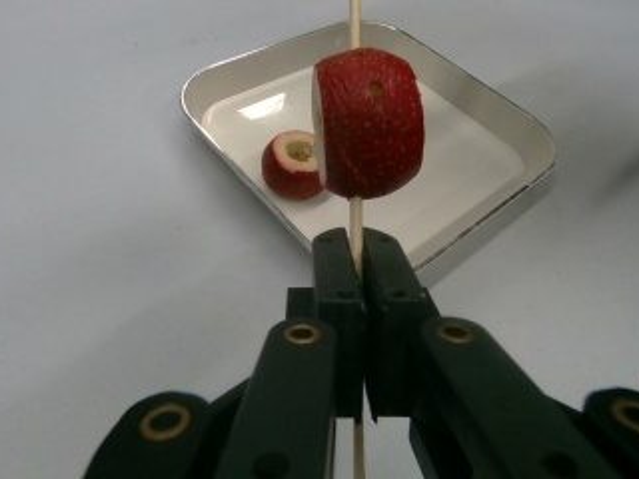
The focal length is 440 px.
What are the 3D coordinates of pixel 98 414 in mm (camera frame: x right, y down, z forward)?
(-72, 57, 137)

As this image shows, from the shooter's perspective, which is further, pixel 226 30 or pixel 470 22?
pixel 470 22

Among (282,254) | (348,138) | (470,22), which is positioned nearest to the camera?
(348,138)

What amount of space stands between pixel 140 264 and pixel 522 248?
168 mm

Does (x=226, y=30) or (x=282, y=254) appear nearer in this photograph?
(x=282, y=254)

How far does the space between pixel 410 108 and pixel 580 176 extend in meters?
0.20

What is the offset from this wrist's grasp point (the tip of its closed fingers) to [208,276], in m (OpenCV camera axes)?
(-0.050, 0.007, 0.058)

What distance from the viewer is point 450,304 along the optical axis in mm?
179

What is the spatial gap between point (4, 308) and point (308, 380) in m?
0.15

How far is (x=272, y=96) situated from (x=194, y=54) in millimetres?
62

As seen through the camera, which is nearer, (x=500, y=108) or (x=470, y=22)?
(x=500, y=108)

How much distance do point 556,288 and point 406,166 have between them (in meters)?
0.14

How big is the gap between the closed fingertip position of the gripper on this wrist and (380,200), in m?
0.10

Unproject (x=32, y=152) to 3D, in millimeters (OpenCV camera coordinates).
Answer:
(-135, -41, 198)

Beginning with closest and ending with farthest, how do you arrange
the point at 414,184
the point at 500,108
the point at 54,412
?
the point at 54,412
the point at 414,184
the point at 500,108

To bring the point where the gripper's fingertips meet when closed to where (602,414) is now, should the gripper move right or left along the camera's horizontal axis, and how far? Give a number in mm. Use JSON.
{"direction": "right", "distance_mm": 29}

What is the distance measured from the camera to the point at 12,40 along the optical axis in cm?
24.6

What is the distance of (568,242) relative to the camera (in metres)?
0.21

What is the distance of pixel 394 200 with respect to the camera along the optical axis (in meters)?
0.21

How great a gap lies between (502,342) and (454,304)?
23 mm

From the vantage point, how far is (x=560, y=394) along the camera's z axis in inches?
6.40

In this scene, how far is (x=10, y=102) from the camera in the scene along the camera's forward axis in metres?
0.22

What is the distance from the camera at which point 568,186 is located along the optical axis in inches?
9.11

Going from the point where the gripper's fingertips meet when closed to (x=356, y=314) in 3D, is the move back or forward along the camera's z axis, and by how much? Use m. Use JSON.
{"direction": "back", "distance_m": 0.040}

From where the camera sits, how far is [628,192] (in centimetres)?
23.4

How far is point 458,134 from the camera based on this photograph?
241 mm

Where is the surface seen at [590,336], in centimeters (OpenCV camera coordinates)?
(11.0, 3.9, 17.9)
